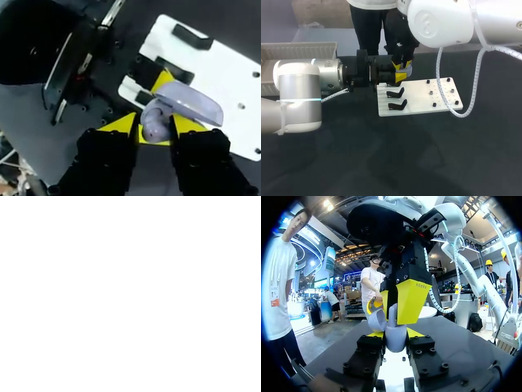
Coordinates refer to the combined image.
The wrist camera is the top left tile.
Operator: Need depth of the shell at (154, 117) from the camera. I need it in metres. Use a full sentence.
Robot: The shell at (154, 117) lies at roughly 0.109 metres from the camera.
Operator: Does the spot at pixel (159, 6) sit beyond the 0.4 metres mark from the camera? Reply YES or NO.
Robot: NO
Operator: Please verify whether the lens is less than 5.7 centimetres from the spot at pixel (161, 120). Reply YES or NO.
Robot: NO
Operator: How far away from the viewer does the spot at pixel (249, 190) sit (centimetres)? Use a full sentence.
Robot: The z-distance from the camera to the spot at pixel (249, 190) is 5.1 centimetres.
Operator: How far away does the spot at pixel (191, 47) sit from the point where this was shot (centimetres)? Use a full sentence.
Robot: In camera coordinates, the spot at pixel (191, 47) has a depth of 26.0 centimetres.
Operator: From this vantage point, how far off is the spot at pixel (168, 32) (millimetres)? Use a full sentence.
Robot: Along the camera's viewing axis, the spot at pixel (168, 32) is 266 millimetres out.
